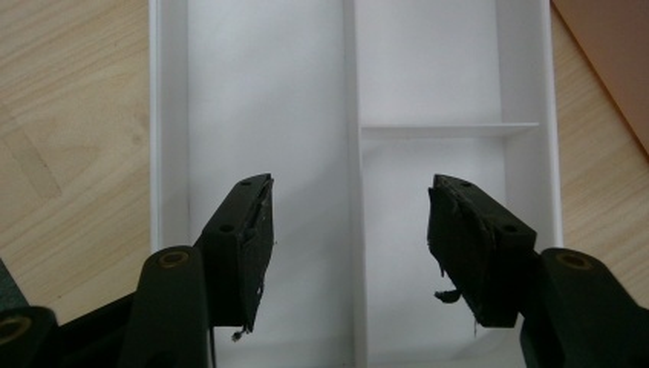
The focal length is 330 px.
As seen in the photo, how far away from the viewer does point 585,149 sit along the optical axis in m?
0.161

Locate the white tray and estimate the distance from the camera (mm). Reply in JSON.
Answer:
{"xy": [429, 75], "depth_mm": 158}

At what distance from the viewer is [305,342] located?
150 millimetres

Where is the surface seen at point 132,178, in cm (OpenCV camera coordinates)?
(-8.6, -0.3, 14.8)

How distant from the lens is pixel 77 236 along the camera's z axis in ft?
0.477

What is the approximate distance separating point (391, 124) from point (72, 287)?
0.514 ft

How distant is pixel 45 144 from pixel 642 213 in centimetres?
28.2

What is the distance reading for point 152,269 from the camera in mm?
66

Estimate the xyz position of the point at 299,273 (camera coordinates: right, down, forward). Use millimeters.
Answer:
(-12, 41, 151)

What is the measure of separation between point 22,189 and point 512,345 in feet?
0.758

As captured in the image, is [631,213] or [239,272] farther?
[631,213]

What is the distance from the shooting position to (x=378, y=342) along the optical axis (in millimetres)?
152

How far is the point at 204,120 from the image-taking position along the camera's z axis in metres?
0.151

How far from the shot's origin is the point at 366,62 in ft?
0.512

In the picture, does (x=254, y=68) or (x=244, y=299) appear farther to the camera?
(x=254, y=68)

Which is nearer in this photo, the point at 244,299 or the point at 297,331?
the point at 244,299

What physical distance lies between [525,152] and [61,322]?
8.57 inches

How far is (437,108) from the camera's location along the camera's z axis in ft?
0.517
